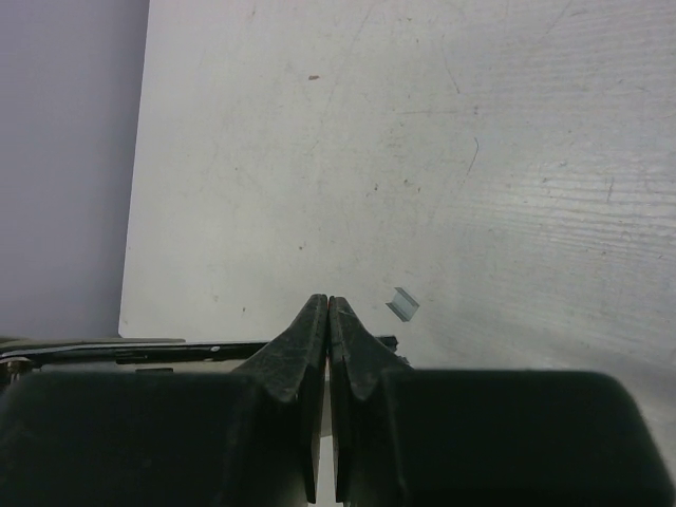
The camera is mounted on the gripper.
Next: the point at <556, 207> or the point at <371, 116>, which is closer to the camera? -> point at <556, 207>
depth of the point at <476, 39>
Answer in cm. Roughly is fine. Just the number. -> 22
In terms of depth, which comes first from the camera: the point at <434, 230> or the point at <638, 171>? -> point at <638, 171>
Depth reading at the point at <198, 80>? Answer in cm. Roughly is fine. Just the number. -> 46
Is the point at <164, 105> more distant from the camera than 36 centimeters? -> Yes.
